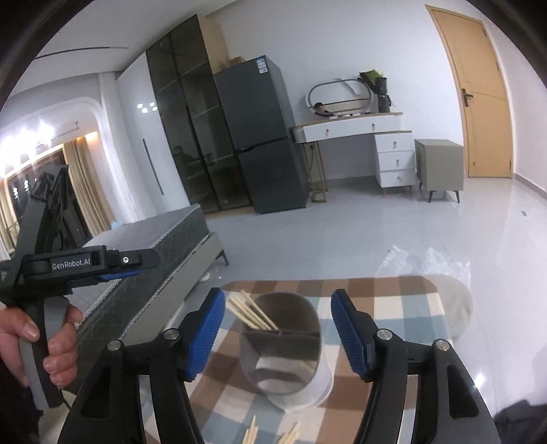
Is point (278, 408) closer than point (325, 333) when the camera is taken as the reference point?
Yes

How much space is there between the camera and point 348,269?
1.055m

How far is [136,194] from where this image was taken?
2.247m

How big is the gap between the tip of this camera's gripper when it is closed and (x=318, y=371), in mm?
156

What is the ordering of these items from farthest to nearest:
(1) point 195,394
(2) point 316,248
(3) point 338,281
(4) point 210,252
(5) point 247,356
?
(2) point 316,248
(4) point 210,252
(3) point 338,281
(1) point 195,394
(5) point 247,356

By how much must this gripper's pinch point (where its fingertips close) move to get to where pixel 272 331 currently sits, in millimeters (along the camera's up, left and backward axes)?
(-85, 10, -123)

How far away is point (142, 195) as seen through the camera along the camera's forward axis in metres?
2.325

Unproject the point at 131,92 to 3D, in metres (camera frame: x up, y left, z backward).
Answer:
(1.822, 1.851, -1.665)

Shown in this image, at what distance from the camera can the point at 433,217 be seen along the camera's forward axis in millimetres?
1217

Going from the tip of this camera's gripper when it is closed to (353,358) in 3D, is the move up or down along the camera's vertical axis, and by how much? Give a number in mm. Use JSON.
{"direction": "down", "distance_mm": 18}

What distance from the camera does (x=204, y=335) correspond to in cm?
9.0

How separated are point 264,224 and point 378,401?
175.2cm

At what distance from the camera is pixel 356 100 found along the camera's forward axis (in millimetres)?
1626

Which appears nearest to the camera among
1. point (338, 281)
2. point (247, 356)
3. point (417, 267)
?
point (247, 356)

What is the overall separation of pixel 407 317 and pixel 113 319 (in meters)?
0.943

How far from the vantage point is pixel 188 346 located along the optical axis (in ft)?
0.249

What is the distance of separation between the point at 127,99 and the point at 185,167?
4.584ft

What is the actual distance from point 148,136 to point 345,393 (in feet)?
9.177

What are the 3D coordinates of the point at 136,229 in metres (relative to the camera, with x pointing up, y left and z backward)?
(0.059, 0.999, -1.230)

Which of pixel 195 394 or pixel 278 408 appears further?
pixel 195 394

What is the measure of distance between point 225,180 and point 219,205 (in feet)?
1.040

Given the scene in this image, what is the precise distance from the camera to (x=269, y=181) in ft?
5.947

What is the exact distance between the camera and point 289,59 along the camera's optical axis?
5.147ft

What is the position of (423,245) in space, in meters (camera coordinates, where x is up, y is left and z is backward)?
(-0.046, -0.838, -1.021)

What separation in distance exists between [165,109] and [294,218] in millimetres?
1830

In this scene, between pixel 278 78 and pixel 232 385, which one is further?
pixel 278 78

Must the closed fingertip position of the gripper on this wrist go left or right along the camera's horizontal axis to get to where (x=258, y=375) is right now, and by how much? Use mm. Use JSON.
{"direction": "left", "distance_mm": 28}
